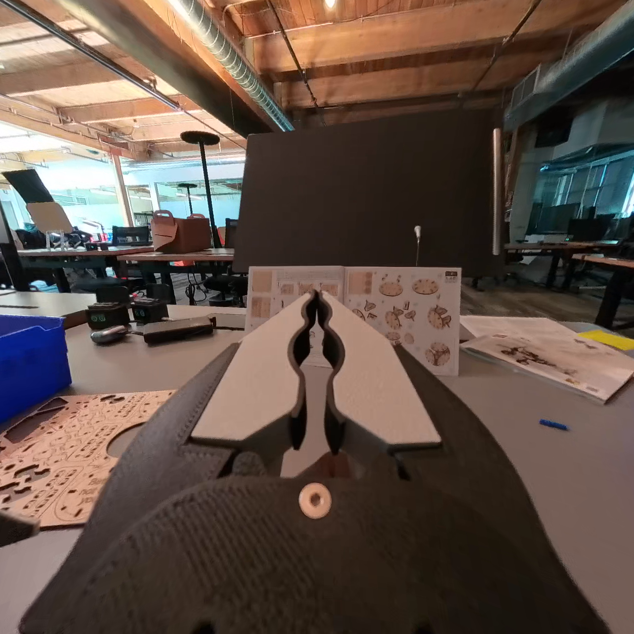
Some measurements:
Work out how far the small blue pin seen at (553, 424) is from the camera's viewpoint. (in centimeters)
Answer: 30.1 centimeters
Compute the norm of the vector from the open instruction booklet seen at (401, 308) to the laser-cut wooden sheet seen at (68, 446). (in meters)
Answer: 0.449 meters
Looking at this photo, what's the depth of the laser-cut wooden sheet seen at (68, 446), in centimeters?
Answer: 28.2 centimeters
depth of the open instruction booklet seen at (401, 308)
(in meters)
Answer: 0.425 meters
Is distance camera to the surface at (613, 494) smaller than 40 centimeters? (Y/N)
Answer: Y
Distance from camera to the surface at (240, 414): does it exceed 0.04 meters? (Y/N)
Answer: Y
